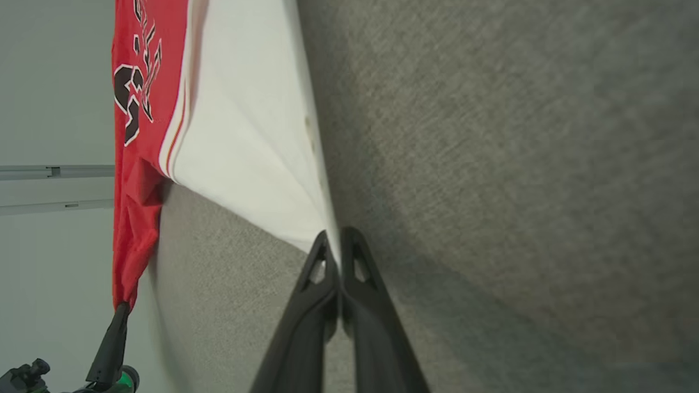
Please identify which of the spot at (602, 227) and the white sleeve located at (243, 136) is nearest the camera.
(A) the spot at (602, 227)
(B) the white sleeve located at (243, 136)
A
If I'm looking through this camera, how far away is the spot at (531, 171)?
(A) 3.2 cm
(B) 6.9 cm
B
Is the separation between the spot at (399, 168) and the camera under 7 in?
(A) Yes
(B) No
A
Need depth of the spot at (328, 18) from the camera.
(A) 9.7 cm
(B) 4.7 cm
A
